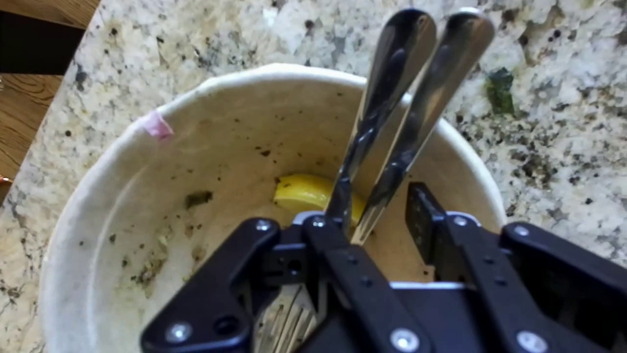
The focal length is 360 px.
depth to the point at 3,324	25.1 centimetres
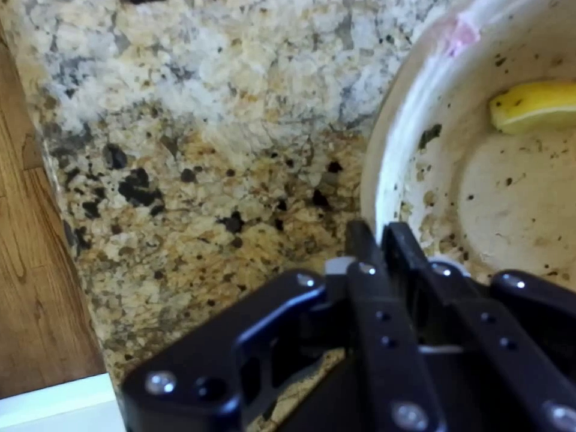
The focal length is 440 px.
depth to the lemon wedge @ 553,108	19.1 centimetres
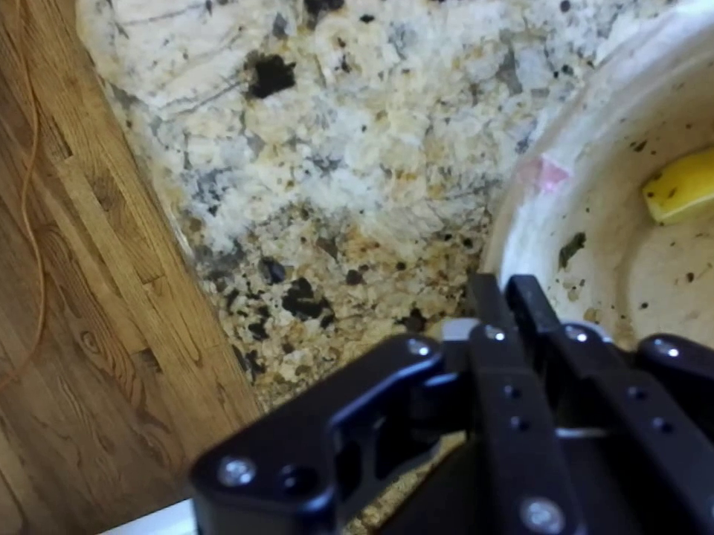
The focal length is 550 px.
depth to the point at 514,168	21.8 centimetres
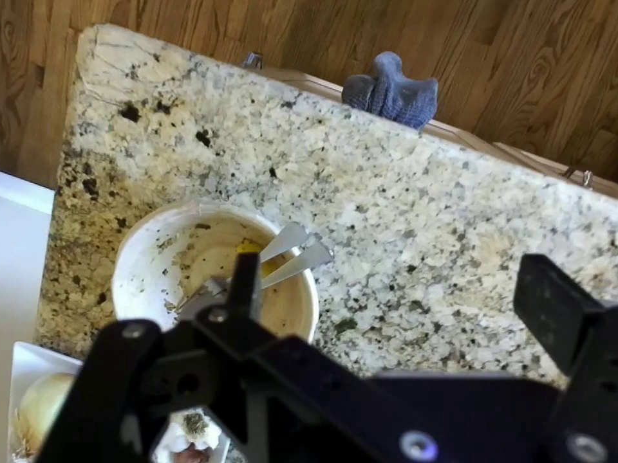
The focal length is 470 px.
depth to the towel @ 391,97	54.0 centimetres
